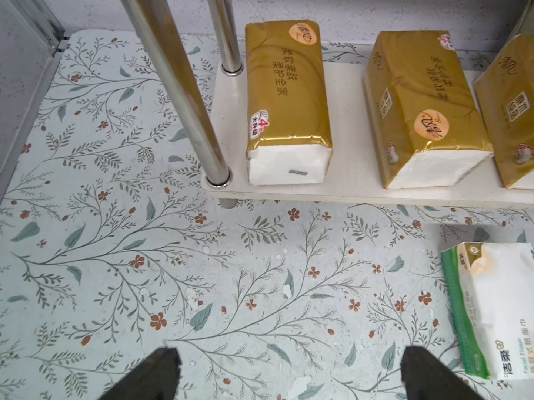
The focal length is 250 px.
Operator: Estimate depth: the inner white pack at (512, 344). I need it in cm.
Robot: 25.0 cm
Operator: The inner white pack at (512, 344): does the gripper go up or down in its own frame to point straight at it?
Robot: down
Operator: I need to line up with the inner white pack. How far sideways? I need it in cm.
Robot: right 21.8 cm
